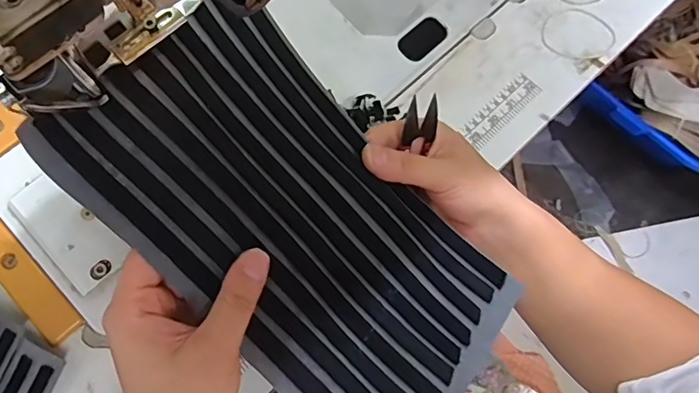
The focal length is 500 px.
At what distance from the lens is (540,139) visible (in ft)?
4.326

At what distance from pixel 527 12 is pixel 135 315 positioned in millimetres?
465

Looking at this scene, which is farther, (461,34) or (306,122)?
(461,34)

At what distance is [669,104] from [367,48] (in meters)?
0.947

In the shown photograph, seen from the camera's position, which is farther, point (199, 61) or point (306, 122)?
point (306, 122)

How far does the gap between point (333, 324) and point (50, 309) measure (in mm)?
245

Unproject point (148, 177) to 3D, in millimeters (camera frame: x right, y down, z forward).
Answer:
(-101, -9, 241)

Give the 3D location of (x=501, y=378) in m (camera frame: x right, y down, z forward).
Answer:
(0.130, 0.161, 0.471)

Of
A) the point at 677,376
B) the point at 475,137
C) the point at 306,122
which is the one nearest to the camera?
the point at 306,122

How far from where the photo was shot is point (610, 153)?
133.7cm

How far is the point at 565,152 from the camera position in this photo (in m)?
1.320

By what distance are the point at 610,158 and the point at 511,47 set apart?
3.137 ft

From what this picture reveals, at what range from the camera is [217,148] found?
25.6cm

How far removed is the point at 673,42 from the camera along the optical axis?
1.249 meters

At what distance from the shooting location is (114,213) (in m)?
0.235

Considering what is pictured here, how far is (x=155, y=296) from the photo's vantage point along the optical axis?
0.238 meters

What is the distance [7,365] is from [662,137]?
4.137ft

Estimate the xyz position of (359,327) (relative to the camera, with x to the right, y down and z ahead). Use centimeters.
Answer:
(0.4, 7.3, 28.4)

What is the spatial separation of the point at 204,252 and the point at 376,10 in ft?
0.972

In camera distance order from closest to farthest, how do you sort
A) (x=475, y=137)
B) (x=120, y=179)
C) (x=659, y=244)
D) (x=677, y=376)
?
(x=120, y=179)
(x=677, y=376)
(x=475, y=137)
(x=659, y=244)

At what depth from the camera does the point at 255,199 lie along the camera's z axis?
0.261 m

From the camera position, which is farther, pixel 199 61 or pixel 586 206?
pixel 586 206

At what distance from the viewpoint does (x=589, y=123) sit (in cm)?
134.8
